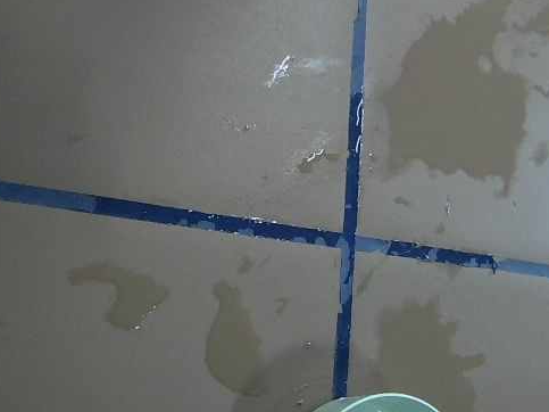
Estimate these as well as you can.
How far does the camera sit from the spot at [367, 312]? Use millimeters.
346
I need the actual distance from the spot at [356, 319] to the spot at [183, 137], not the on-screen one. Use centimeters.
16
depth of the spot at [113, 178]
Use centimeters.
29
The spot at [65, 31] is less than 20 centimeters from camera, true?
No.
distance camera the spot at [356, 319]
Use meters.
0.34
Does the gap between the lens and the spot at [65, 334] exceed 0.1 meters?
Yes.
